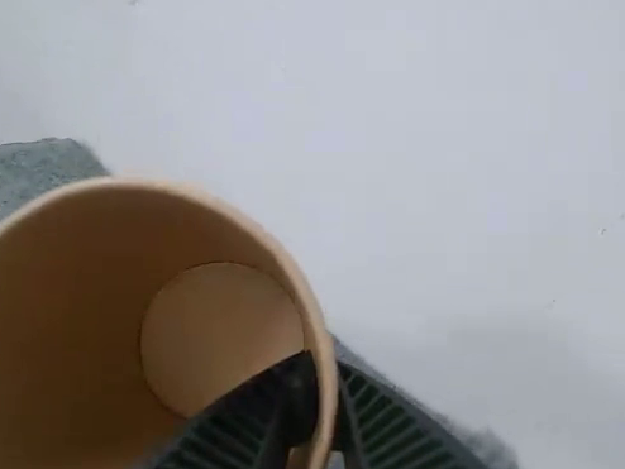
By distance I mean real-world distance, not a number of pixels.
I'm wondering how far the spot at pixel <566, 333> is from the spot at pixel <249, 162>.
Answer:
The distance is about 23.9 cm.
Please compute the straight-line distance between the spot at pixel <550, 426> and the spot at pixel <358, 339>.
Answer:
Estimated: 13.7 cm.
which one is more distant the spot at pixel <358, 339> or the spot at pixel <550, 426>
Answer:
The spot at pixel <358, 339> is deeper.
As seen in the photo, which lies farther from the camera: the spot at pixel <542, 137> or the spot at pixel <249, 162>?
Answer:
My answer is the spot at pixel <249, 162>.
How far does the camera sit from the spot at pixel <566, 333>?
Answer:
It's about 32.3 cm away.
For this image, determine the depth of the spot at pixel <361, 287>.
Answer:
Depth: 39.6 cm.
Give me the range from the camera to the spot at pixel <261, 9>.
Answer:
The camera is 35.9 cm from the spot at pixel <261, 9>.
